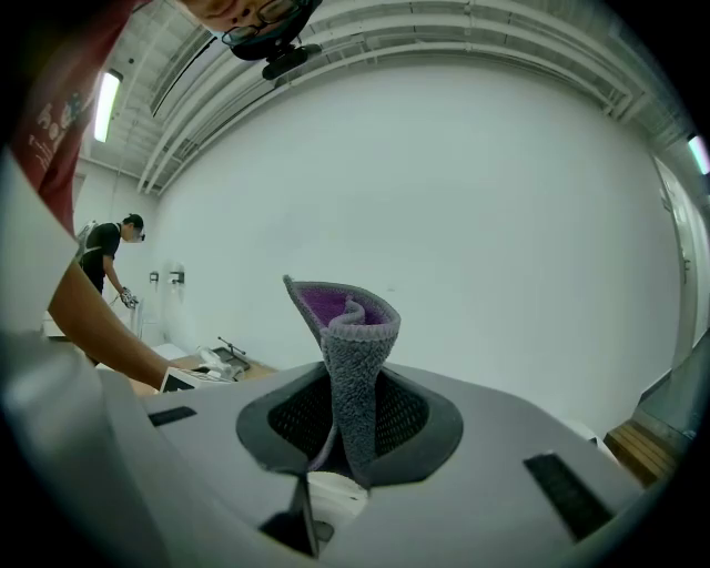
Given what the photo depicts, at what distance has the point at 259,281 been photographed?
747 mm

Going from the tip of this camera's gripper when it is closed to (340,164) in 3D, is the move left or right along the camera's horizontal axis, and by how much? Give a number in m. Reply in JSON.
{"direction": "left", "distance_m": 0.062}

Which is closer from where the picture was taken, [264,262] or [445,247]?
[445,247]

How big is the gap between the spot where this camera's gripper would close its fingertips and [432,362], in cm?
51.7

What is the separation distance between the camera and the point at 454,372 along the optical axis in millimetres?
468

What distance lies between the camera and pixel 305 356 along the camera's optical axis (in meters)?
0.64

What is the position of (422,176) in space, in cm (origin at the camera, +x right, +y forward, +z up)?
(25.4, 55.1, 39.5)

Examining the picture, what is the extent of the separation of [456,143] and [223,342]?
1561mm

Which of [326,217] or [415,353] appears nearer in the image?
[415,353]

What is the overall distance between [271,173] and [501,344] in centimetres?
132.1

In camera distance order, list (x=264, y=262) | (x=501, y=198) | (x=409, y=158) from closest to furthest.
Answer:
(x=501, y=198), (x=409, y=158), (x=264, y=262)

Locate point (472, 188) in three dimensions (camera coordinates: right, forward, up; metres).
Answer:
(0.426, 0.490, 0.338)

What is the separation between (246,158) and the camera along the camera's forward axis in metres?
0.92

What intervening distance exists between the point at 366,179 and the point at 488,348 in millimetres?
769

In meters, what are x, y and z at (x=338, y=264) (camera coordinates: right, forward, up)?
(-0.061, 0.624, 0.061)

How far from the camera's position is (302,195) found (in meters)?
0.71

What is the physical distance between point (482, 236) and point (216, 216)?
4.971ft

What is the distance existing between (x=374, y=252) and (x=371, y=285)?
11.9 centimetres

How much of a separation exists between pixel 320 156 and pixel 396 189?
441mm

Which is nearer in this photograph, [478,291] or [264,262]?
[478,291]

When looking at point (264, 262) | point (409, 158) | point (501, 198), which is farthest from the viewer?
point (264, 262)

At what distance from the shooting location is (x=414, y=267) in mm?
539

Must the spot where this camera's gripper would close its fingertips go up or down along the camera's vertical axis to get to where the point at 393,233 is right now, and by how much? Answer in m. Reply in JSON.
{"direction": "up", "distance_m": 0.220}

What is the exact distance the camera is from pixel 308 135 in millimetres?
749

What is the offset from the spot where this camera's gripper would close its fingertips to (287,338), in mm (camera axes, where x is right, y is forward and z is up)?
(-284, 565, -199)

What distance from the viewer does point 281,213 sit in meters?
0.74

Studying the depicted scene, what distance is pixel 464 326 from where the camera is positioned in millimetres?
473
